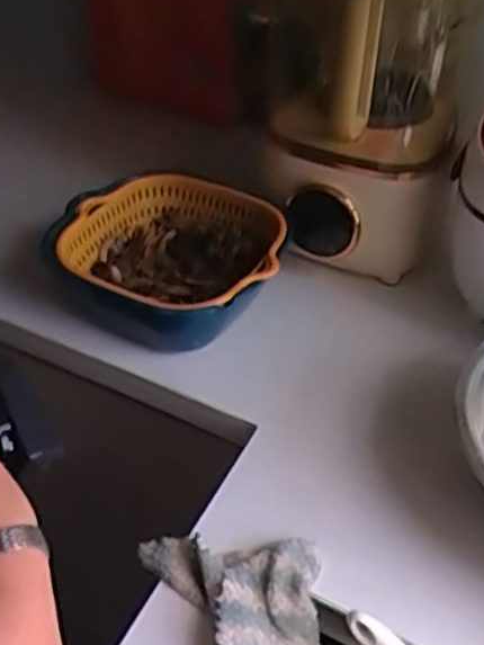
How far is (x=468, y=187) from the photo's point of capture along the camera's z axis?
2.440ft

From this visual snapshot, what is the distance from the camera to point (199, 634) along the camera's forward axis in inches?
23.90

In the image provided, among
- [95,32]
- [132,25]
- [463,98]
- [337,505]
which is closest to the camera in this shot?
[337,505]

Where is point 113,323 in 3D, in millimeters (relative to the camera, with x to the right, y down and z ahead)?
(-142, 1, 844)

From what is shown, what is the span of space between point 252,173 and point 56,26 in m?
0.489

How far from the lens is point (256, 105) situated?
3.452 feet

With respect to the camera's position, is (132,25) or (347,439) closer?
(347,439)

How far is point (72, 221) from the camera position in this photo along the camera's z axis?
860 mm

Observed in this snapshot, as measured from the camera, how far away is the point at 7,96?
138.3cm

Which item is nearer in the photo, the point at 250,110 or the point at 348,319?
the point at 348,319

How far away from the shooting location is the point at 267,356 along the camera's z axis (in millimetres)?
861

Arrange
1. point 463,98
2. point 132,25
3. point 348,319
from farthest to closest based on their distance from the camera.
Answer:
point 132,25
point 463,98
point 348,319

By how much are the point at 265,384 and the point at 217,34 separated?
1.591ft

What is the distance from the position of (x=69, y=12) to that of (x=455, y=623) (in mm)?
1087

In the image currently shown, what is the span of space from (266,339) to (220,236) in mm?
135

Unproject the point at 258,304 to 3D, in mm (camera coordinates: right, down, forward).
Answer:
(18, -21, 891)

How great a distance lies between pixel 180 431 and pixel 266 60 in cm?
48.6

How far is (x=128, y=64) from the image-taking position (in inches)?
47.81

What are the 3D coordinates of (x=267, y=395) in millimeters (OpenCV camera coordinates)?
(26, 77, 844)

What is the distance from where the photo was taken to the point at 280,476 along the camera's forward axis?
0.814 meters

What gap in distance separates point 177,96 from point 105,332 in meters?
0.481

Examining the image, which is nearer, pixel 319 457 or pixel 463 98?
pixel 319 457

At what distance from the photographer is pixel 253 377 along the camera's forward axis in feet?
2.791
